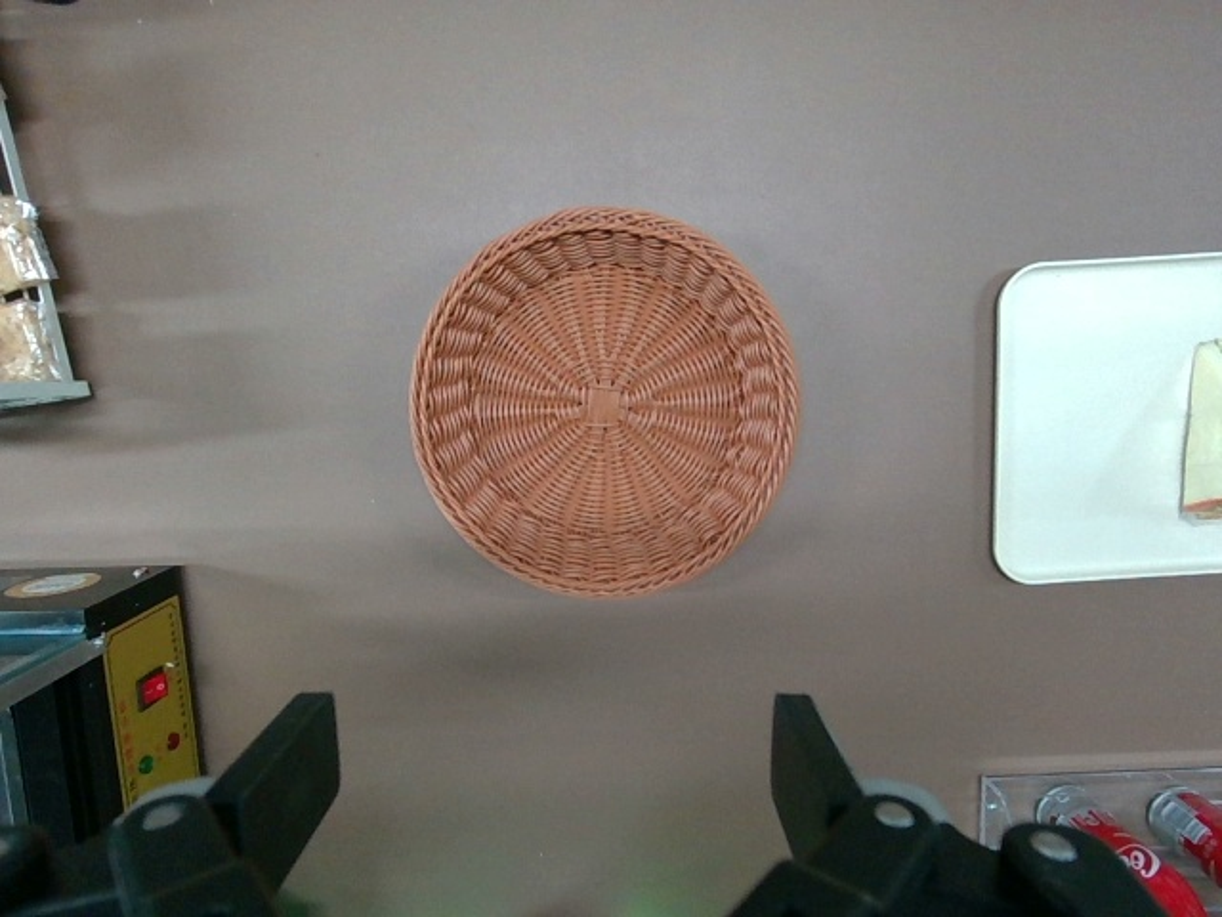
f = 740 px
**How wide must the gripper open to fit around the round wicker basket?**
11.4 in.

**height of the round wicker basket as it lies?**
2.4 in.

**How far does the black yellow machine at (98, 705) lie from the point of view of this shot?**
20.9 in.

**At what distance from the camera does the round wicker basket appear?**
23.7 in.

